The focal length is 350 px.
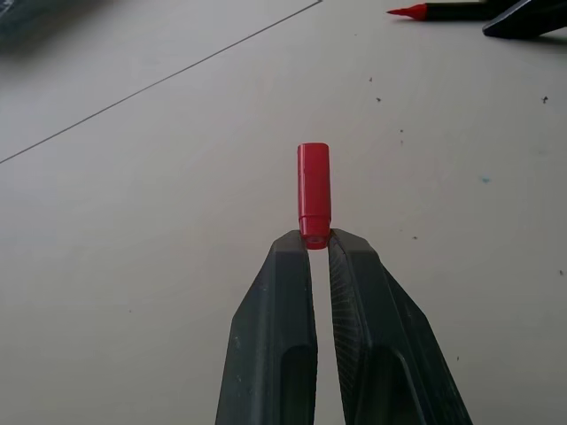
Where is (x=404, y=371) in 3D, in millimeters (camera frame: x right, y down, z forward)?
(20, 26, 57)

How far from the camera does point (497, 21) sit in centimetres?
21.1

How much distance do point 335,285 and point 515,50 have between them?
21.1 centimetres

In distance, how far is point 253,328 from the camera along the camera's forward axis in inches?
2.49

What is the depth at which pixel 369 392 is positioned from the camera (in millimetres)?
61

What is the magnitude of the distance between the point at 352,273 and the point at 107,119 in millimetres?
212

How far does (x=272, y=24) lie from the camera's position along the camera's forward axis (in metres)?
0.246

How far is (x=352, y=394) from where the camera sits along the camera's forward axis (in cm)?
6.3

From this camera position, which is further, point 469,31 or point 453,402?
point 469,31

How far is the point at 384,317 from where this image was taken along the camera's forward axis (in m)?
0.063

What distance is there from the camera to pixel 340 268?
79mm

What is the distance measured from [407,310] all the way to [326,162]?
52mm

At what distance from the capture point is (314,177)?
0.102 meters

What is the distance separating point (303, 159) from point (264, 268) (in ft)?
0.133

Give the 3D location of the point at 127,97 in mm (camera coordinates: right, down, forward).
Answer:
(-104, -77, 231)

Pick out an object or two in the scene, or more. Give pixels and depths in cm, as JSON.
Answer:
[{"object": "cap", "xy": [314, 195], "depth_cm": 10.1}]

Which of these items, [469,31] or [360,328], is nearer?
[360,328]
